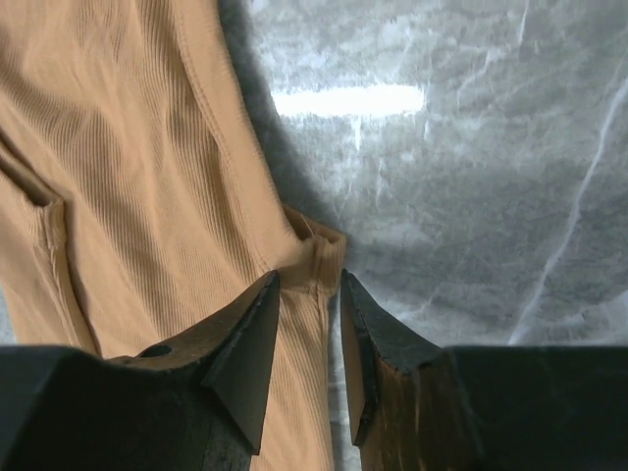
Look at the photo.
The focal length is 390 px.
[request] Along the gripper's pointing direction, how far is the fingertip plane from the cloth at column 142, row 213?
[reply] about 5.2 cm
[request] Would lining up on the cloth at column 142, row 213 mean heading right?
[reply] nope
